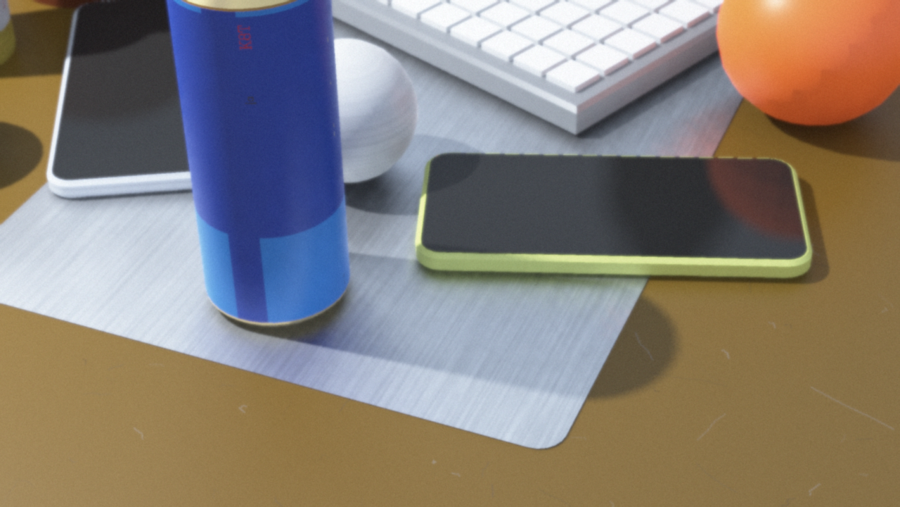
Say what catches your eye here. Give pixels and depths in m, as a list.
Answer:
- phone [119, 105]: 0.693 m

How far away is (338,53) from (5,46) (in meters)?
0.20

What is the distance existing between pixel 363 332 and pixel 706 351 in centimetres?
12.2

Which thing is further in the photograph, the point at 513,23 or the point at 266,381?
the point at 513,23

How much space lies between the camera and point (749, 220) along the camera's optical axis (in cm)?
61.8

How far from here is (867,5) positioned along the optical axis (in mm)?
638

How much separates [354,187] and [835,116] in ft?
0.65

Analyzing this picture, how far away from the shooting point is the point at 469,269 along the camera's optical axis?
60.7cm

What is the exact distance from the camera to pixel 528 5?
2.429ft

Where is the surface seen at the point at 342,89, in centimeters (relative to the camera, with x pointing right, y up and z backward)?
(-4.1, 6.2, -62.0)

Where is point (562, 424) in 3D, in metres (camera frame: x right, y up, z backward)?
(0.037, -0.057, -0.541)

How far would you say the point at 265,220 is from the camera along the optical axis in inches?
21.72

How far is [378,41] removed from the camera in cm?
75.0

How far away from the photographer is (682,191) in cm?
63.5

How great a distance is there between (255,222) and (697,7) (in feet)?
0.90

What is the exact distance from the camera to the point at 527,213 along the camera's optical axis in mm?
624

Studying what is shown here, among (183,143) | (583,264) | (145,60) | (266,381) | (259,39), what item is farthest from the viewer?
(145,60)

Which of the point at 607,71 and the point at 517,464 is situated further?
the point at 607,71
